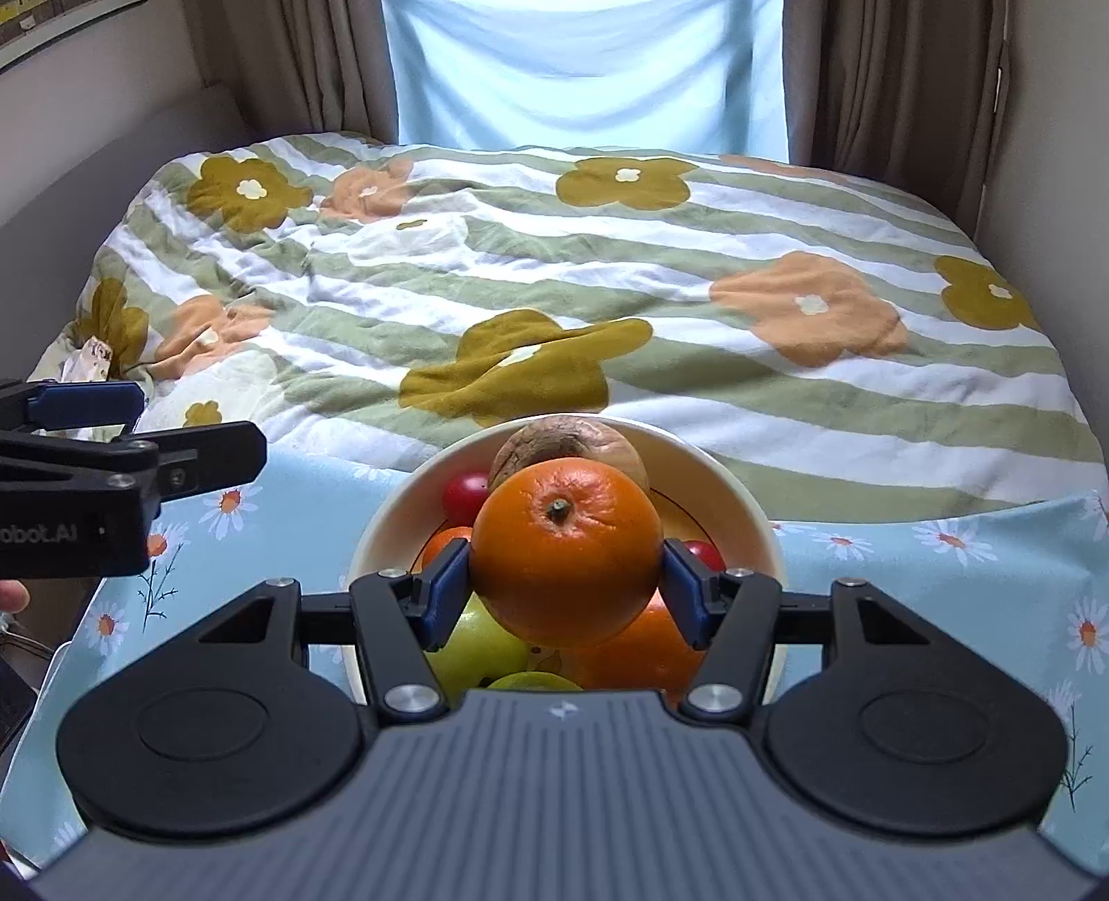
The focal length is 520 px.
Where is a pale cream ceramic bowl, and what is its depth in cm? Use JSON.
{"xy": [699, 498], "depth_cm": 24.7}
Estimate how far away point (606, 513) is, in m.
0.121
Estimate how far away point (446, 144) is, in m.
1.378
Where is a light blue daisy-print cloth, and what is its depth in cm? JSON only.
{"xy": [991, 580], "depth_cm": 21.0}
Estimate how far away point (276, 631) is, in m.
0.068
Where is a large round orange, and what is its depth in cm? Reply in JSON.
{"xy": [568, 536], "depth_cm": 11.7}
